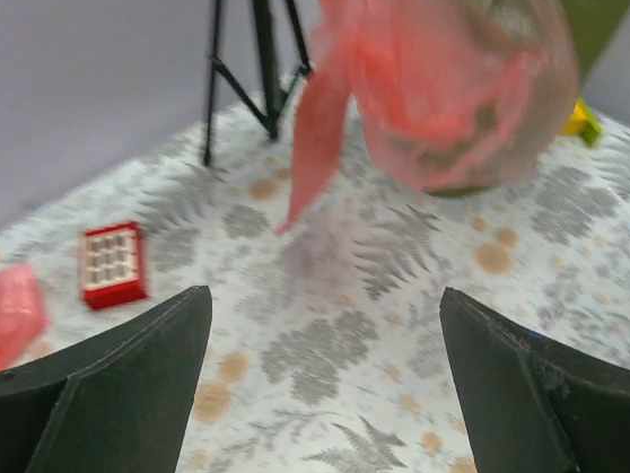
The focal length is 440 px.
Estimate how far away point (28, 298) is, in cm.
49.4
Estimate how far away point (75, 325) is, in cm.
49.0
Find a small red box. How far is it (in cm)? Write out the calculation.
Location: (111, 262)
Opposite edges: (79, 269), (143, 263)
Apparent span = sqrt((143 - 79)**2 + (269 - 263)**2) = 64 px
Real span ~ 6.9 cm
Depth = focal length * real span / apparent span = 440 * 6.9 / 64 = 47.4 cm
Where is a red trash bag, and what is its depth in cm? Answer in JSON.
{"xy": [11, 308], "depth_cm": 48.8}
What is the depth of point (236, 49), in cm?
68.6
